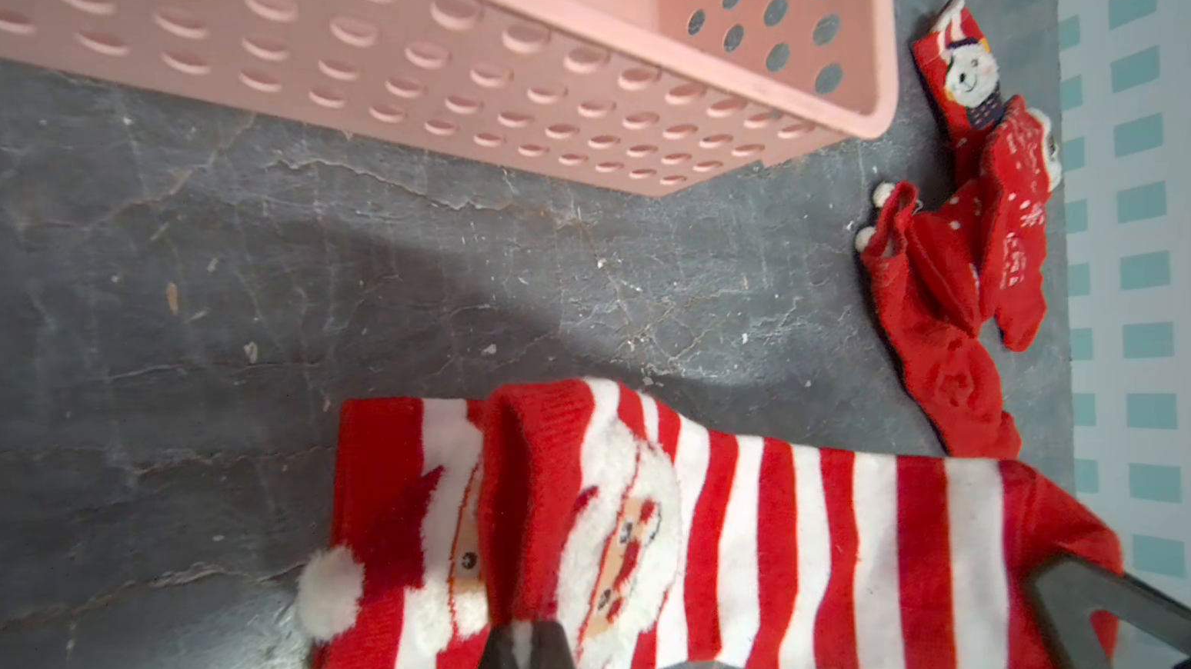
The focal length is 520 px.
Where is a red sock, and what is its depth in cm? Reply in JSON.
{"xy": [758, 553], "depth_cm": 18.5}
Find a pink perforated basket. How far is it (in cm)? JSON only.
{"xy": [615, 82], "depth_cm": 12.0}
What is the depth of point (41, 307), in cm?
11.7
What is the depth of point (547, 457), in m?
0.099
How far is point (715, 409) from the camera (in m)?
0.228
